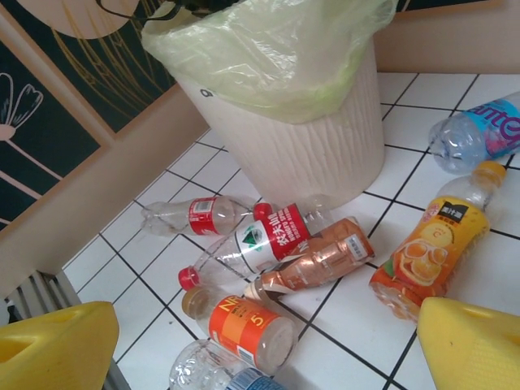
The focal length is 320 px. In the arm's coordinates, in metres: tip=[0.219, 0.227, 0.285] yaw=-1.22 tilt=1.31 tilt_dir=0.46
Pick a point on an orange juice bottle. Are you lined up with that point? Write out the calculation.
Orange juice bottle: pixel (426, 260)
Where the gripper would land if lowered vertically: below the picture
Error right in the picture ≈ 0.080 m
Error up in the picture ≈ 0.138 m
Picture right, in the arm's axes = (cos(yaw), sin(yaw)) = (cos(-1.22), sin(-1.22)) = (0.344, -0.939)
Picture up, in the arm's axes = (-sin(yaw), cos(yaw)) = (0.939, 0.344)
Move = error right * picture right + error up * picture up = 0.080 * (0.344, -0.939) + 0.138 * (0.939, 0.344) = (0.157, -0.028) m
New position = tip + move = (0.219, 0.227) + (0.157, -0.028) = (0.376, 0.199) m
Length of the move = sqrt(0.157^2 + (-0.028)^2) = 0.159 m
Lined up (within 0.02 m)? 0.159 >= 0.02, so no
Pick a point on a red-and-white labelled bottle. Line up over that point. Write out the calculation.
Red-and-white labelled bottle: pixel (268, 240)
Where the gripper would land if lowered vertically: below the picture
Error right in the picture ≈ -0.080 m
Error up in the picture ≈ 0.217 m
Picture right, in the arm's axes = (cos(yaw), sin(yaw)) = (cos(-1.22), sin(-1.22)) = (0.344, -0.939)
Picture up, in the arm's axes = (-sin(yaw), cos(yaw)) = (0.939, 0.344)
Move = error right * picture right + error up * picture up = -0.080 * (0.344, -0.939) + 0.217 * (0.939, 0.344) = (0.176, 0.150) m
New position = tip + move = (0.219, 0.227) + (0.176, 0.150) = (0.395, 0.377) m
Length of the move = sqrt(0.176^2 + 0.150^2) = 0.231 m
Lined up before the move (within 0.02 m)? 0.231 >= 0.02, so no
